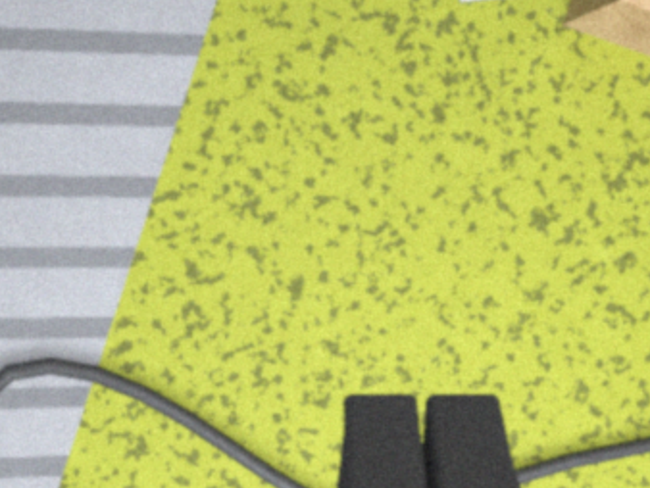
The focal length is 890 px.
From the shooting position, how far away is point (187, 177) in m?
0.281

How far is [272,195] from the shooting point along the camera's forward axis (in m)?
0.285

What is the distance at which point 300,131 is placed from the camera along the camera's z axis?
0.285 m

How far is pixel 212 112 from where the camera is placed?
28.1 centimetres

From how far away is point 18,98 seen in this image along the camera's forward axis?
273mm

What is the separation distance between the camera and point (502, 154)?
29.4cm

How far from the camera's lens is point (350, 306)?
0.291 m

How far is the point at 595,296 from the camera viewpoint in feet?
0.989
